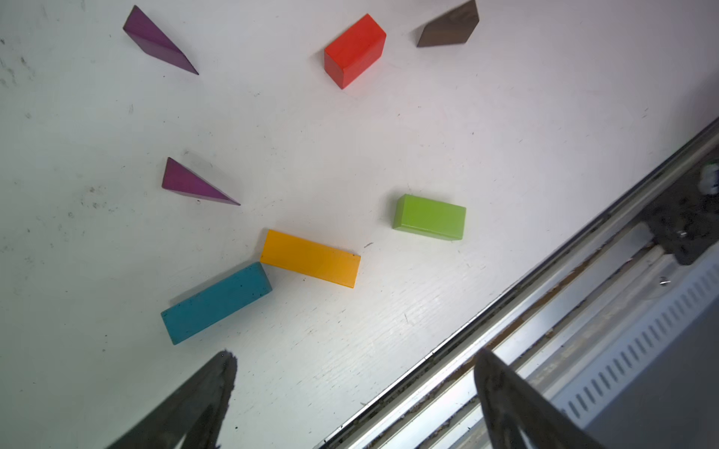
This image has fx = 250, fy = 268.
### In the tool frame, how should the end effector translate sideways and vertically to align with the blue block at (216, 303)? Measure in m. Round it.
Left 0.12 meters; down 0.07 meters

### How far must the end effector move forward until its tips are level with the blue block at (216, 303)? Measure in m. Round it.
0.11 meters

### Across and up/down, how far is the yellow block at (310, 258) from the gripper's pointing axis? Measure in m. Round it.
Left 0.04 meters; down 0.05 meters

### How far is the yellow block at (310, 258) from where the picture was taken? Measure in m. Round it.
0.23 meters

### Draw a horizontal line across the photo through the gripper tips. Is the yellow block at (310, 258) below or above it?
Above

